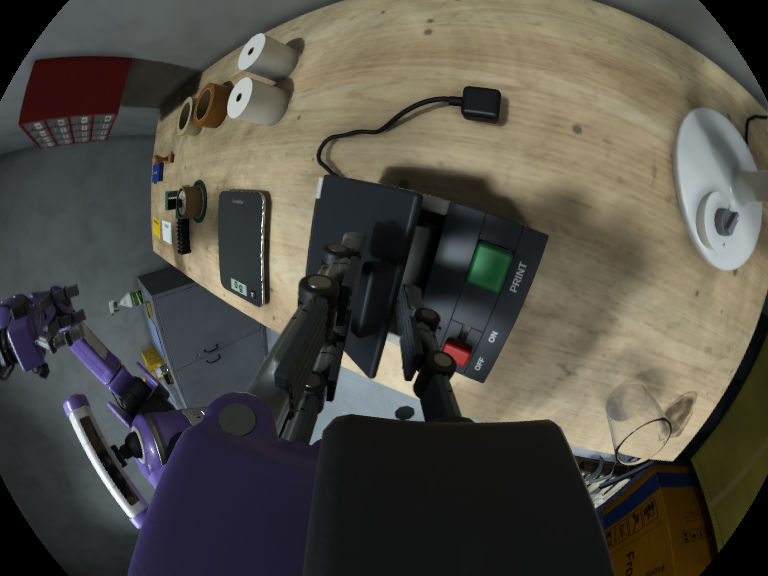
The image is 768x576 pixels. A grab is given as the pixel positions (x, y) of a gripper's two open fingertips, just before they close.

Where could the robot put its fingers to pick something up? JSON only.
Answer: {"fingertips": [[244, 125], [264, 77]]}

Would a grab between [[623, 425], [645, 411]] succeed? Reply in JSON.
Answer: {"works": false, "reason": "too_narrow"}

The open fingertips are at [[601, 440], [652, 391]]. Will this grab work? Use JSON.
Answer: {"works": true}

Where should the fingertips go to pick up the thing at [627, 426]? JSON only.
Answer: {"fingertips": [[604, 435], [660, 395]]}

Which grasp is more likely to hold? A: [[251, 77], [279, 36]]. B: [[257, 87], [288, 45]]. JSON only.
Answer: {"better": "A", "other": "slips"}

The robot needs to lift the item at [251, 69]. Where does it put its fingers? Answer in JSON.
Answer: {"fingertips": [[251, 78], [278, 35]]}

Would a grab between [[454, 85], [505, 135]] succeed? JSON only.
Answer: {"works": false, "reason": "off_balance"}

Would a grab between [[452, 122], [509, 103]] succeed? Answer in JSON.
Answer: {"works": true}

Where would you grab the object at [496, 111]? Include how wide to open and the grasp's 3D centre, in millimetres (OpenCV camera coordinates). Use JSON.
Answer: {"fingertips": [[436, 93], [487, 140]], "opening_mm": 84, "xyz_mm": [86, -191, 231]}

